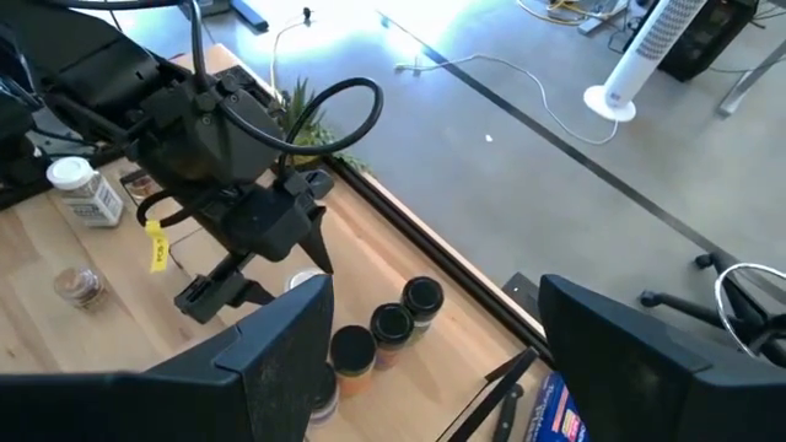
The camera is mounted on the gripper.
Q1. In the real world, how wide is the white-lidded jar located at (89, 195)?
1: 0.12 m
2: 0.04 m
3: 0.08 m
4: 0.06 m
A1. 4: 0.06 m

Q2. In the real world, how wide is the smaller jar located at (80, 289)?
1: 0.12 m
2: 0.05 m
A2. 2: 0.05 m

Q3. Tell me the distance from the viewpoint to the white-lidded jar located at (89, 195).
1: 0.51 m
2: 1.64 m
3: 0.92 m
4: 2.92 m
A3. 1: 0.51 m

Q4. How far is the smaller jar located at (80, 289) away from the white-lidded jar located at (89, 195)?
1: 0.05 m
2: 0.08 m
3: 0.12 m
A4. 3: 0.12 m

